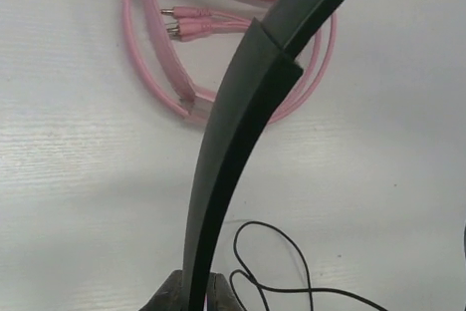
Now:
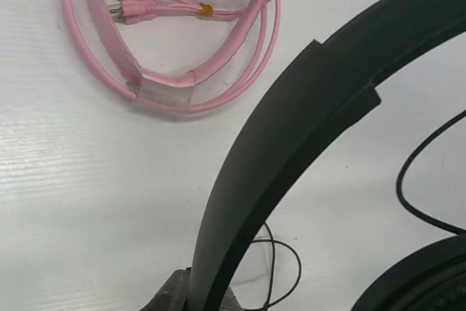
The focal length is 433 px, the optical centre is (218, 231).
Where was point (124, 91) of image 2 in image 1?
[177, 107]
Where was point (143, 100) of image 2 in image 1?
[196, 117]
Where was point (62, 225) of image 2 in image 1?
[112, 236]
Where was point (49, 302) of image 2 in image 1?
[97, 308]
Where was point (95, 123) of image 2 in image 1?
[147, 137]
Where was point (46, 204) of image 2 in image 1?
[98, 215]
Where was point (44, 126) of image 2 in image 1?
[100, 140]
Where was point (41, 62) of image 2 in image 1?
[100, 79]
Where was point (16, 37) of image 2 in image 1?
[78, 55]
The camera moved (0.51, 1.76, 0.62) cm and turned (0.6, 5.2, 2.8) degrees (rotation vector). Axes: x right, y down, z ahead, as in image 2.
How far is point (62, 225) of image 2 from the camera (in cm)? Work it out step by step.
Match in image 1: (112, 236)
Lens distortion: small
With the camera's turn undone = (112, 236) rotated by (-0.6, -5.2, -2.8) degrees = (70, 247)
Disparity in y = 247 - 225 = 22 px
Pixels from centre = 247 - 231 = 16 px
Depth = (focal length * move down - pixels from centre * move ahead) / disparity = (433 * 1.76 - 16 * 0.62) / 22 = (762.08 - 9.92) / 22 = 752.16 / 22 = 34.2 cm
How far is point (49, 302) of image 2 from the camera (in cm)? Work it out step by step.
Match in image 1: (97, 308)
Lens distortion: small
With the camera's turn undone = (97, 308) rotated by (-0.6, -5.2, -2.8) degrees = (57, 322)
Disparity in y = 322 - 302 = 20 px
Pixels from centre = 322 - 231 = 91 px
Depth = (focal length * move down - pixels from centre * move ahead) / disparity = (433 * 1.76 - 91 * 0.62) / 20 = (762.08 - 56.42) / 20 = 705.66 / 20 = 35.3 cm
